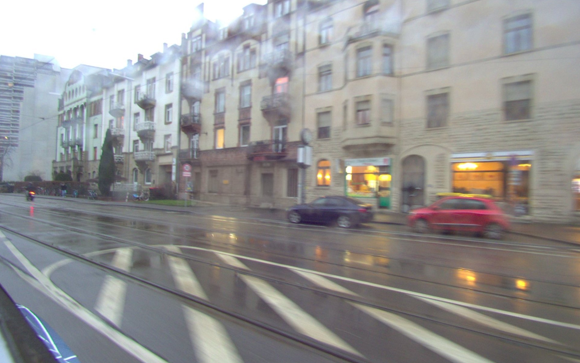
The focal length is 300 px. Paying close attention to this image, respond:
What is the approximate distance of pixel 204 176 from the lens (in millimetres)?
30462

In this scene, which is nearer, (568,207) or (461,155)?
(568,207)

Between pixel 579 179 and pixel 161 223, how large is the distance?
19.1 metres

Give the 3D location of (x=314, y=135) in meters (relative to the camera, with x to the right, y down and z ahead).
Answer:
(1.89, -3.41, 22.97)

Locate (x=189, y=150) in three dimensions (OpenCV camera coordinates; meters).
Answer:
(-10.78, -3.29, 32.34)

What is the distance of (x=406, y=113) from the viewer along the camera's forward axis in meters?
19.1

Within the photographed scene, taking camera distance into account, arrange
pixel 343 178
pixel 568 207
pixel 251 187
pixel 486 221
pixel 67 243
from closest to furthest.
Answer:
1. pixel 67 243
2. pixel 486 221
3. pixel 568 207
4. pixel 343 178
5. pixel 251 187

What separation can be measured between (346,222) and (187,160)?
70.5ft

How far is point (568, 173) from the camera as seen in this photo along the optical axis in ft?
47.9

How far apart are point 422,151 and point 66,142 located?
193ft

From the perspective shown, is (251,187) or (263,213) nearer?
(263,213)

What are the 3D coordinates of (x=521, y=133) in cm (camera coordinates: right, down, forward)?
(1186, -237, 1568)

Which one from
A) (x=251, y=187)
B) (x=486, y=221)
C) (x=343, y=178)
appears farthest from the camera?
(x=251, y=187)

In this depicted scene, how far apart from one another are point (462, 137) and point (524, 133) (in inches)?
109

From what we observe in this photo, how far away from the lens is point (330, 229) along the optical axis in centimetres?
1378

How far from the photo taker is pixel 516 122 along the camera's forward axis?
15807mm

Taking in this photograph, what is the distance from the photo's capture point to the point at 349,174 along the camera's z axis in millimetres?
21014

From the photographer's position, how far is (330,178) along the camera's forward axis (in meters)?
22.0

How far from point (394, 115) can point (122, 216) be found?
16692mm

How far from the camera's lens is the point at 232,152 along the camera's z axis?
28193mm

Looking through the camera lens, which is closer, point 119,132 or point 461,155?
point 461,155

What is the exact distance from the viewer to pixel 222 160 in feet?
95.1

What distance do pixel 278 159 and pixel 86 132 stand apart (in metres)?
39.4
